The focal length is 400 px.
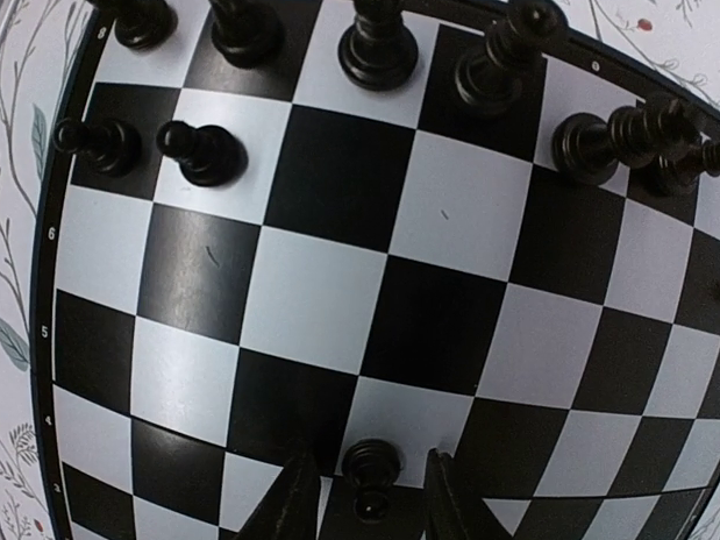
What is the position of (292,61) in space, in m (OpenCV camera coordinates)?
(-0.017, -0.053, 0.091)

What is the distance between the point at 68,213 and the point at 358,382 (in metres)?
0.097

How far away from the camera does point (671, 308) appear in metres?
0.097

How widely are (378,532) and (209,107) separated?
13.0cm

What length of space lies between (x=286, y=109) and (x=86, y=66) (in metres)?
0.069

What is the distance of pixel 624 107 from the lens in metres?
0.067

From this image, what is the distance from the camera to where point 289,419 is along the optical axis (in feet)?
0.326

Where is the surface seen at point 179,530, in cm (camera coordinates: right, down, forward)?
(-6.1, 8.7, 10.4)

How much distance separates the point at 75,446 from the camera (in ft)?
0.334

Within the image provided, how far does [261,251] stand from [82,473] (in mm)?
106

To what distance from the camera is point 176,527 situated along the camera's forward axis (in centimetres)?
10.4

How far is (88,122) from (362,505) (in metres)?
0.130

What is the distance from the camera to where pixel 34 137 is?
0.352 ft

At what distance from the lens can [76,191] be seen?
0.094m

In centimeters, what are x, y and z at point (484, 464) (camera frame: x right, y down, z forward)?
(3.6, 5.6, 10.1)

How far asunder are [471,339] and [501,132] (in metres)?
0.053

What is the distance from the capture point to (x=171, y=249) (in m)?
0.095

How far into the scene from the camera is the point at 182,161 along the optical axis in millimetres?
79
